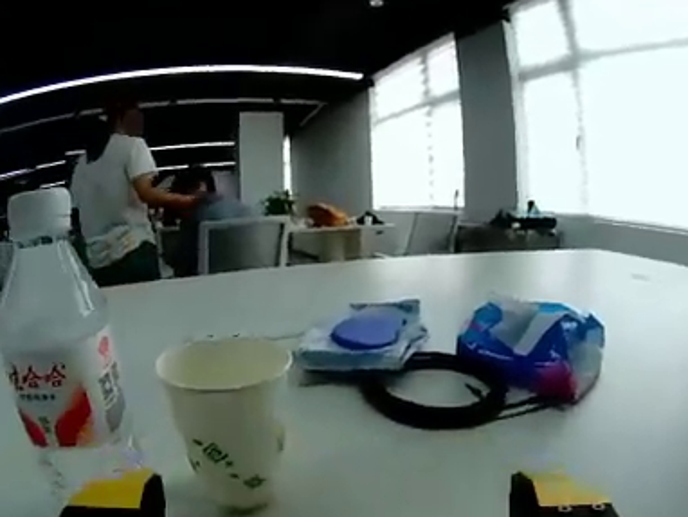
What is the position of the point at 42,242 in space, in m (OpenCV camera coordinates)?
(-0.132, -0.012, 0.128)

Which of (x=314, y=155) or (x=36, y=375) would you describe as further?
(x=314, y=155)

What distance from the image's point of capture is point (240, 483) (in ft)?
0.549

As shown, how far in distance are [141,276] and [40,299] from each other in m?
1.704

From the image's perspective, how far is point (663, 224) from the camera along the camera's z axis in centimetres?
175.5

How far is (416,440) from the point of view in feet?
0.826

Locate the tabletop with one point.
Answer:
(678,422)

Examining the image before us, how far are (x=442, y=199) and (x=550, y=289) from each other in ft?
11.948

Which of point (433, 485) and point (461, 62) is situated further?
point (461, 62)

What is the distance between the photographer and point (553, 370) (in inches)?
11.40

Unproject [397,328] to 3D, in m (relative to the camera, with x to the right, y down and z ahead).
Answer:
(0.063, 0.083, 0.441)

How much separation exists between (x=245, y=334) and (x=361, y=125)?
547.7 centimetres

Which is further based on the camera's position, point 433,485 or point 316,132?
point 316,132

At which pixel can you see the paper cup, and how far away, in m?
[224, 420], 0.157 m

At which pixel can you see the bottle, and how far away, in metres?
(62, 359), 0.124 metres

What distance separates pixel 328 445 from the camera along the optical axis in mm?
249

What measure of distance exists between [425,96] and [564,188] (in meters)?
2.333

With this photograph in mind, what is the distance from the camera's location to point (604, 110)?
2165mm

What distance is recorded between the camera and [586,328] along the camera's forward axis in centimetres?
31.0

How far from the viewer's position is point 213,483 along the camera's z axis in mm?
168
